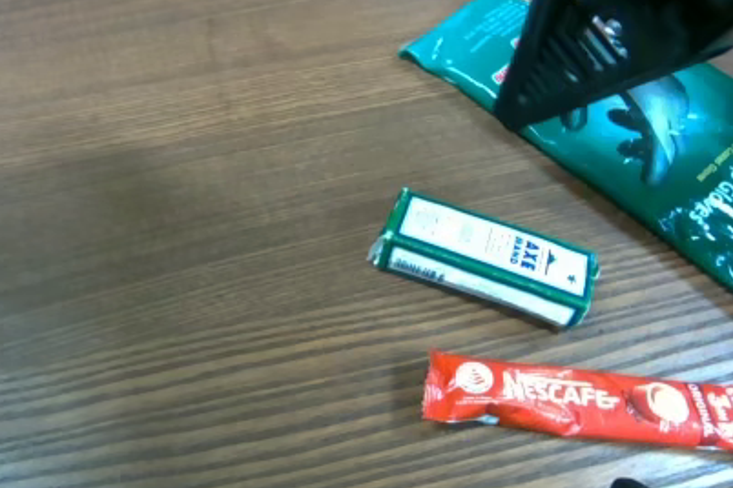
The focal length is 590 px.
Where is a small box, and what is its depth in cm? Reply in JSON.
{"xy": [443, 246], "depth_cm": 26.3}
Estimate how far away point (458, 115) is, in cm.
33.7
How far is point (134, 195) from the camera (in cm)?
30.4
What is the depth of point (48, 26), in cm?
36.8
